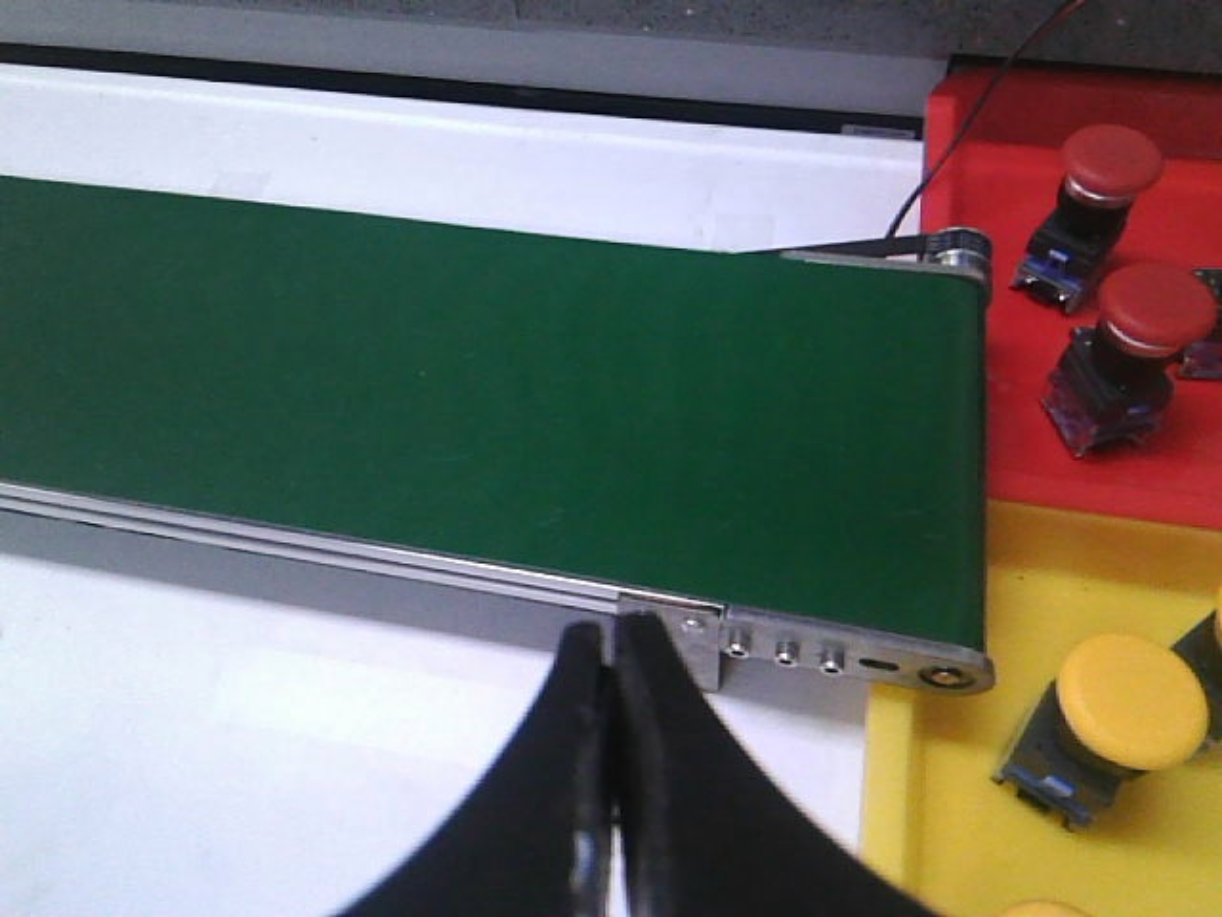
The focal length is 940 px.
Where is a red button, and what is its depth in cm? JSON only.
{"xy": [1114, 161], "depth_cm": 37.3}
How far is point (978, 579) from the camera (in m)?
0.29
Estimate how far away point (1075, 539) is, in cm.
34.8
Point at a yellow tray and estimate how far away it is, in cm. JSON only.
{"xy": [948, 831], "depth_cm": 31.2}
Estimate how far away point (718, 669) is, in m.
0.33
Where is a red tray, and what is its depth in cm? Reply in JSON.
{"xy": [999, 182], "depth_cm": 48.1}
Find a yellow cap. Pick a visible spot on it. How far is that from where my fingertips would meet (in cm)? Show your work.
Where the fingertips would meet: pixel (629, 694), depth ≈ 11.7 cm
Yellow cap: pixel (1131, 698), depth ≈ 25.8 cm
Ahead = object depth − fingertip depth = 25.8 − 11.7 = 14.1 cm
Right of the fingertips ≈ 14.0 cm
Down from the fingertips ≈ 3.9 cm
Total distance = √(ahead² + right² + down²) = √(14.1² + 14.0² + 3.9²) = 20.2 cm
